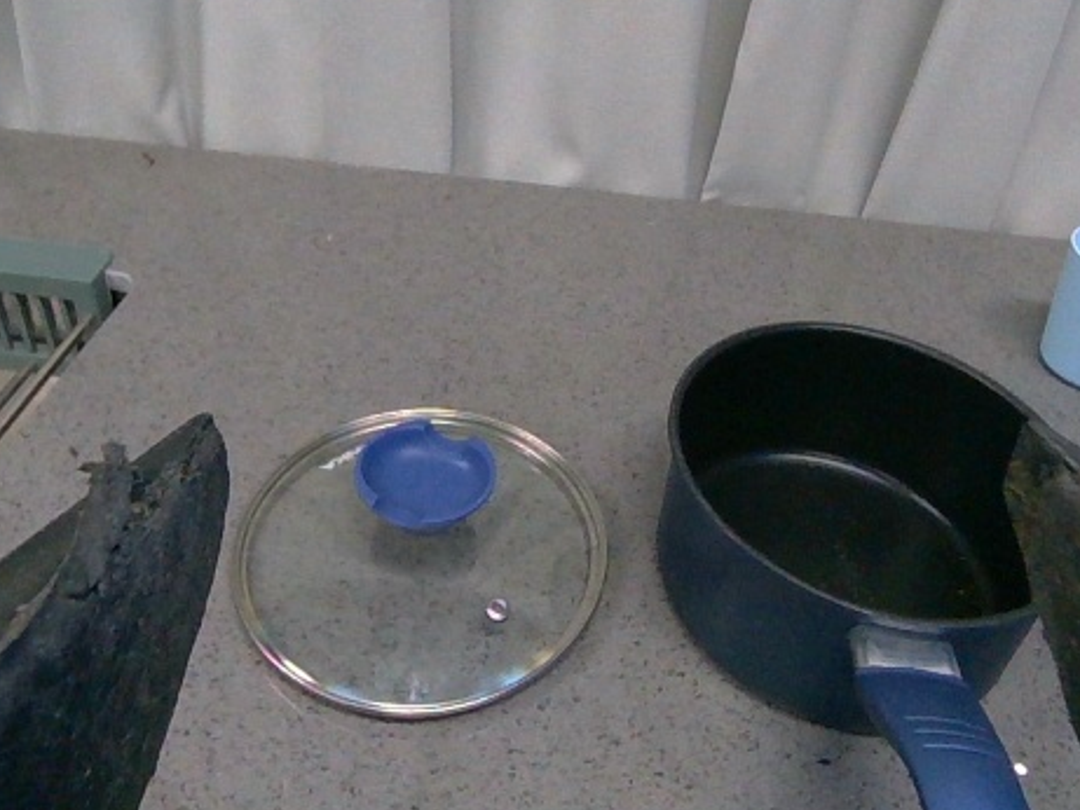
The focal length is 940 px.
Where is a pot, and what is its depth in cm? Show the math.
Pixel: (844, 567)
Edge pixels: (846, 326), (846, 729)
Apparent size = 729 - 326 = 403 px
Physical size ~ 17.7 cm
Depth = focal length * physical size / apparent size = 940 * 17.7 / 403 = 41.3 cm
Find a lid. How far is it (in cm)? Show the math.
Pixel: (422, 621)
Edge pixels: (237, 563), (605, 563)
Apparent size = 605 - 237 = 368 px
Physical size ~ 16.5 cm
Depth = focal length * physical size / apparent size = 940 * 16.5 / 368 = 42.1 cm
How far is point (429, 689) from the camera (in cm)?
37.0
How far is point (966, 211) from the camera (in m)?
0.71
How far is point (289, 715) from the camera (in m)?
0.36
